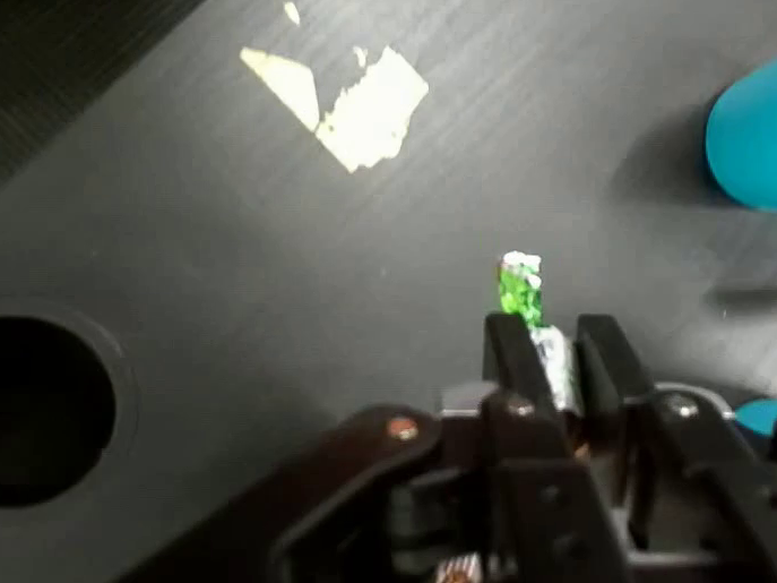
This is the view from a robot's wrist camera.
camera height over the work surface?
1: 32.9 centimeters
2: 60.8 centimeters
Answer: 1
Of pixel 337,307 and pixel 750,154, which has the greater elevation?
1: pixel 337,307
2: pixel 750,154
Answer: 2
